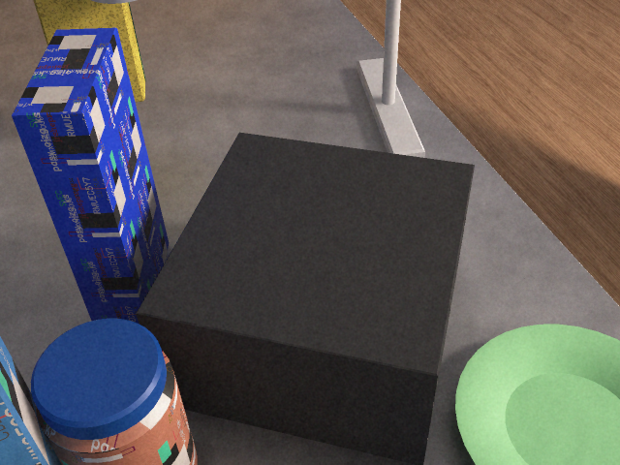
- sensor-to-jar at [110, 398] distance (mm): 337
- sensor-to-box at [94, 170] distance (mm): 397
- sensor-to-spot at pixel [52, 436] distance (mm): 344
- sensor-to-spot at pixel [320, 203] distance (mm): 454
